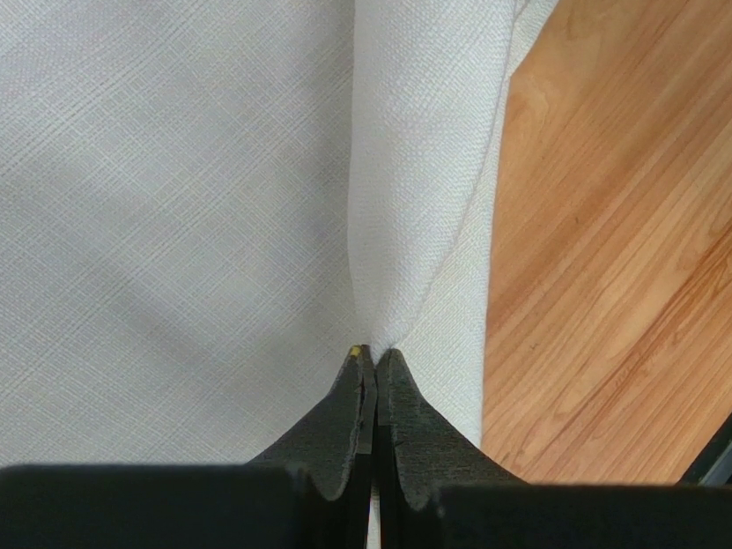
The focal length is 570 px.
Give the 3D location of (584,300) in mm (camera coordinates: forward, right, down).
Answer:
(203, 79, 10)

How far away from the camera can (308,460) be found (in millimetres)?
78

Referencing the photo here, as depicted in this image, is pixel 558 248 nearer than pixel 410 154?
No

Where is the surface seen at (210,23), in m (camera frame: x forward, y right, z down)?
(0.147, -0.039, -0.064)

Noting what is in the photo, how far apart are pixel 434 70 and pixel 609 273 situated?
0.366 ft

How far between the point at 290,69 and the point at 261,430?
0.102 meters

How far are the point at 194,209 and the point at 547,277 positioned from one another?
11.8 cm

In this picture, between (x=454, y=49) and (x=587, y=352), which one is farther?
(x=587, y=352)

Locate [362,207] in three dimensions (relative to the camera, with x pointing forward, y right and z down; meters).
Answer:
(0.149, -0.001, -0.017)

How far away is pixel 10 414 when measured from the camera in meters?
0.142

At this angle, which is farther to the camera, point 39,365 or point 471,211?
point 471,211

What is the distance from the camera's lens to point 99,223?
144 millimetres

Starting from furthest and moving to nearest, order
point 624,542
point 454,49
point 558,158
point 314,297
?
point 558,158 > point 314,297 > point 454,49 > point 624,542

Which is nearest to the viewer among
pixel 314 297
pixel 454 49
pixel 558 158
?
pixel 454 49

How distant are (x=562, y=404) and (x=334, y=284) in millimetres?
100

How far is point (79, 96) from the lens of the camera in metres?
0.139

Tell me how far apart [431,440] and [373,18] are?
0.337ft

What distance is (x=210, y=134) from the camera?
151 millimetres

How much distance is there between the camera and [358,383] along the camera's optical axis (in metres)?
0.114

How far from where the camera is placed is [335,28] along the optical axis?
6.25 inches

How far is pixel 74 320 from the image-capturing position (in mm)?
145

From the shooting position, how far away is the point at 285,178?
0.159 metres

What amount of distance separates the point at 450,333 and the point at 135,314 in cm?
9.3
